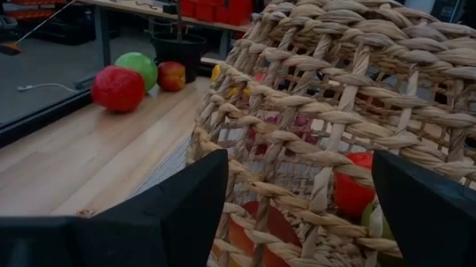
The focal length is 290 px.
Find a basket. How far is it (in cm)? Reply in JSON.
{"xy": [344, 30], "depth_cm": 16.2}
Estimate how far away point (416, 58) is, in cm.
15.1
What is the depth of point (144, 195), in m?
0.068
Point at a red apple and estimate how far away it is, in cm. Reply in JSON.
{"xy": [170, 69], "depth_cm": 62.7}
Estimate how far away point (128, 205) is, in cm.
6.3
